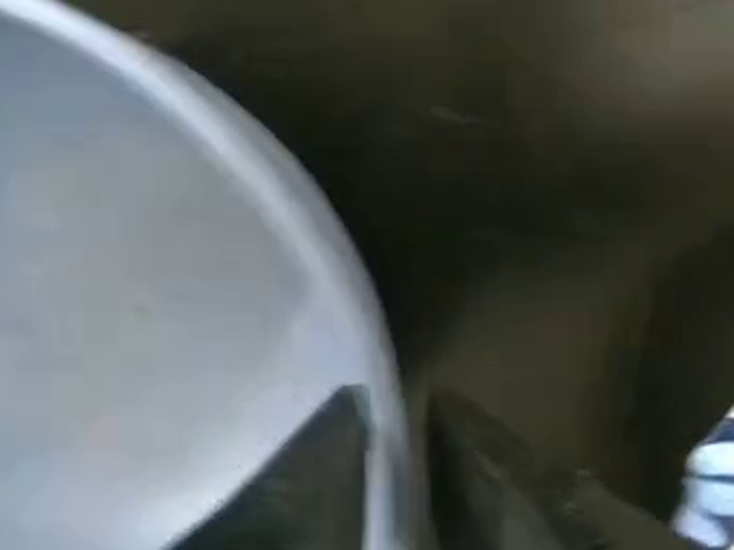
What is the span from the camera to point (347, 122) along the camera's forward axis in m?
0.151

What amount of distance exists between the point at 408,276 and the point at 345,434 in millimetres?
78

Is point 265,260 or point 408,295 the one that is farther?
point 408,295

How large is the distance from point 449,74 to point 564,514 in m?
0.100

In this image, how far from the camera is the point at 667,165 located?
143mm

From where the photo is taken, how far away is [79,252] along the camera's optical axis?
0.153 m

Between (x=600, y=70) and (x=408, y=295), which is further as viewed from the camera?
(x=408, y=295)

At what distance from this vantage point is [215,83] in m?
0.152

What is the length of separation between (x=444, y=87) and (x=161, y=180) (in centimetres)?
6.0

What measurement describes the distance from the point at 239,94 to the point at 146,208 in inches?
1.28

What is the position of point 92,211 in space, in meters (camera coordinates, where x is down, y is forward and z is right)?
(-0.014, 0.147, -0.059)

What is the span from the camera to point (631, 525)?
65mm

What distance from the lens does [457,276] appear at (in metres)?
0.158

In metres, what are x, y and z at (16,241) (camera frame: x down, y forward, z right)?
(-0.008, 0.155, -0.080)

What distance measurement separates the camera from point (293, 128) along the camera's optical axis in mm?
153

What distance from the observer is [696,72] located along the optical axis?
13.7 cm

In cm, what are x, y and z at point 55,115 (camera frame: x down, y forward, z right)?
(-3.1, 13.5, -6.1)

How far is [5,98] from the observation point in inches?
5.26

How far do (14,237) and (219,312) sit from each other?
5.2 cm

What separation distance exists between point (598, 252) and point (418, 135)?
0.148ft
